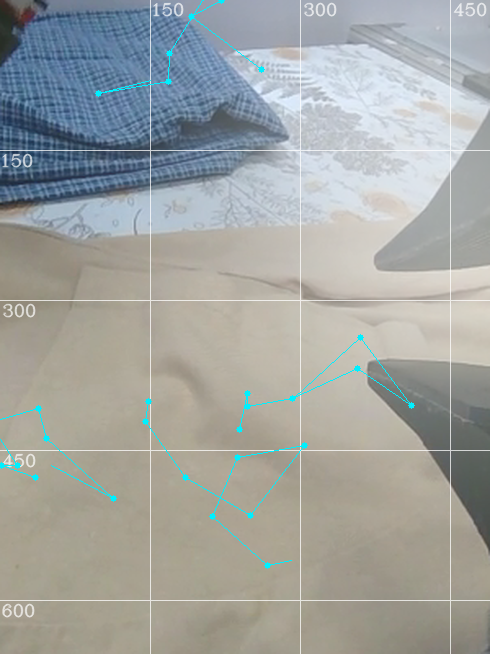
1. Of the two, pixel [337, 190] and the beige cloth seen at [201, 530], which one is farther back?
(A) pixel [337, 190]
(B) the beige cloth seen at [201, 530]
A
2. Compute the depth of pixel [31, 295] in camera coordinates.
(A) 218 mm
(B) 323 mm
B
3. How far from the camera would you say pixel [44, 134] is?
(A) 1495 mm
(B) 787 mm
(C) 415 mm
C
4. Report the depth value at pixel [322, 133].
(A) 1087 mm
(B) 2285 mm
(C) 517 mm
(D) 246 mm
C
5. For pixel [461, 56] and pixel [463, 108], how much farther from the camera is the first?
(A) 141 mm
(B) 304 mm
A
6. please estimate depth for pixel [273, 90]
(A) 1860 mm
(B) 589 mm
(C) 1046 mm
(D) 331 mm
B
